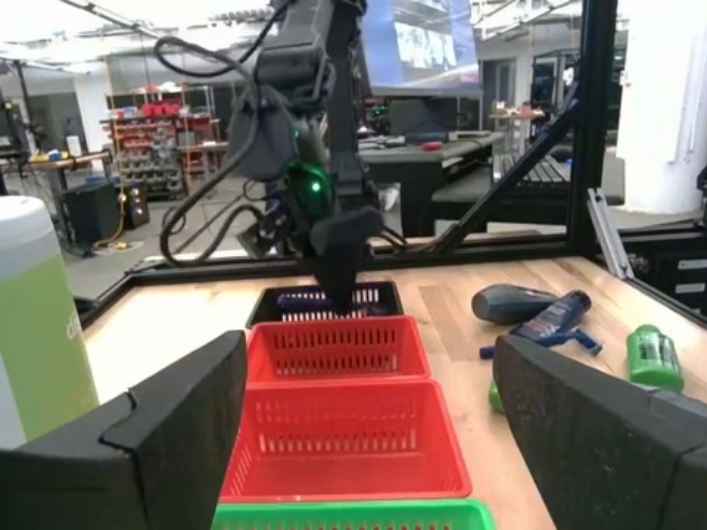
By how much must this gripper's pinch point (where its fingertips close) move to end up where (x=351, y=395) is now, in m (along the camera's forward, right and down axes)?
(0.267, -0.006, 0.083)

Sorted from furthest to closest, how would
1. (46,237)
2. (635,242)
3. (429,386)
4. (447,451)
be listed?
(635,242) → (429,386) → (447,451) → (46,237)

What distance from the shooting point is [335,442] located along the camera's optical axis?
38.9cm

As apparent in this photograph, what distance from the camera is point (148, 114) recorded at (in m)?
4.54

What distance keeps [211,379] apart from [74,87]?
5.30 m

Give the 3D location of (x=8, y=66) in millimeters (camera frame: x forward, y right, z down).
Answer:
(4204, -3188, -1828)

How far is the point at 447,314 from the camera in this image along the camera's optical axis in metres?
0.63

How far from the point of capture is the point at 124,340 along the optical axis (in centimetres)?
61.8

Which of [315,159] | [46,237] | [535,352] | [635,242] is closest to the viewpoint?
[535,352]

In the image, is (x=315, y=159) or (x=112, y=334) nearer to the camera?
(x=315, y=159)

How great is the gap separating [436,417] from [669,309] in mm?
433

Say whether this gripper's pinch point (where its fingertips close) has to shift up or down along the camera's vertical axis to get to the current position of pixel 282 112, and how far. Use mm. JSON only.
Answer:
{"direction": "up", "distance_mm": 149}

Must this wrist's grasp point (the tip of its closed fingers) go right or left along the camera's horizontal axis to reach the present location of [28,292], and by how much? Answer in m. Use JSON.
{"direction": "left", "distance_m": 0.171}

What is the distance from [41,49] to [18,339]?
5.19 m

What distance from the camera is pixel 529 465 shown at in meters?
0.09

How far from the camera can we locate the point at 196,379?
0.08 metres

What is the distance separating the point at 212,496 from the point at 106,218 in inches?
167.01

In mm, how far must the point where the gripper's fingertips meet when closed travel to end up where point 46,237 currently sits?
225

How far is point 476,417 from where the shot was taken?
44.1 cm

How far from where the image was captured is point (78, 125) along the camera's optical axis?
446.9cm

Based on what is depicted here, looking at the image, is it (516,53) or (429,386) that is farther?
(516,53)

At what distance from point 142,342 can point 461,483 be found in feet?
1.57

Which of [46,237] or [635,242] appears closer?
[46,237]

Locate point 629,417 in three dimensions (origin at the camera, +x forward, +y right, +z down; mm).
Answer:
(69, 39, 22)

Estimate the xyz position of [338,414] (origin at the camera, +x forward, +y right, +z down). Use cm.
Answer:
(38.2, -1.3, 12.0)

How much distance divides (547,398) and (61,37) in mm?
5314

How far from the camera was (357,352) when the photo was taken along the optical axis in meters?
0.50
